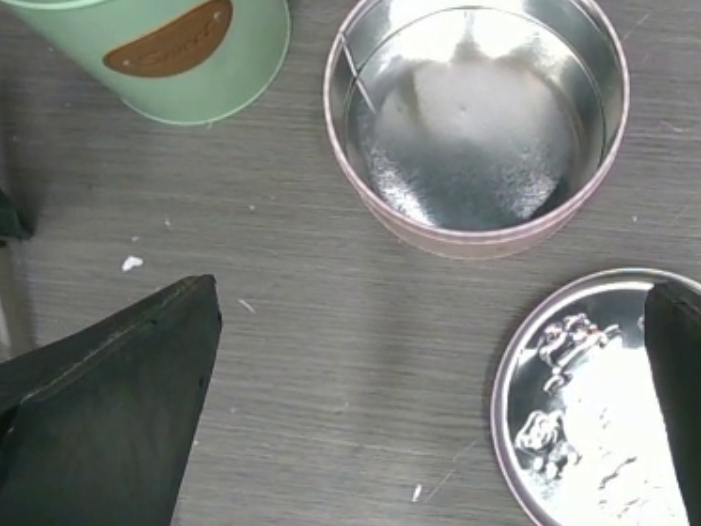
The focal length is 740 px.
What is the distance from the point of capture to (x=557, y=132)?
36.9cm

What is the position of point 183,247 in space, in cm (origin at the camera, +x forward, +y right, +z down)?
(39.5, -8.5, -0.9)

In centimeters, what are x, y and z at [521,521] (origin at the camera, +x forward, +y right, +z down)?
(35.2, 8.2, 12.3)

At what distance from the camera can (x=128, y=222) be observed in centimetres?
40.1

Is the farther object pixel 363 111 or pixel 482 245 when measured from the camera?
pixel 363 111

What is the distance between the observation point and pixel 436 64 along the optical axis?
1.257 feet

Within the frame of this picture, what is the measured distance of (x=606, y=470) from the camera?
1.138ft

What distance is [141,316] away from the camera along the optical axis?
123 mm

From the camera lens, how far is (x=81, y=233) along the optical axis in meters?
0.40

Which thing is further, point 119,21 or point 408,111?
point 408,111

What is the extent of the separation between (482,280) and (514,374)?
4.9cm

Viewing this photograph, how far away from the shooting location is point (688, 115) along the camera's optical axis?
364mm

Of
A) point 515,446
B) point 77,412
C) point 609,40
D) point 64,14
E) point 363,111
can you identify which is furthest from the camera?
point 363,111

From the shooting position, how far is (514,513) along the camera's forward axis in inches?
13.91

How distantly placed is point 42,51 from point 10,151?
0.191 ft

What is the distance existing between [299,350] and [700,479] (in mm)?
274

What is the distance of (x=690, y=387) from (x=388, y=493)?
0.861 ft

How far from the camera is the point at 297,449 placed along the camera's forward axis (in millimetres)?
372

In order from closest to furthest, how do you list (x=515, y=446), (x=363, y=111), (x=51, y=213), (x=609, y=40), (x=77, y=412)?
(x=77, y=412) < (x=609, y=40) < (x=515, y=446) < (x=363, y=111) < (x=51, y=213)

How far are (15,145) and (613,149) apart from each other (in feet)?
1.03

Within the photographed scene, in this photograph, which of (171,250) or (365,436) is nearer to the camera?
(365,436)

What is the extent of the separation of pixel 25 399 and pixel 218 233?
12.04 inches

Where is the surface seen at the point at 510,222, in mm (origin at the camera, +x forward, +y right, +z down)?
(369, 82, -21)
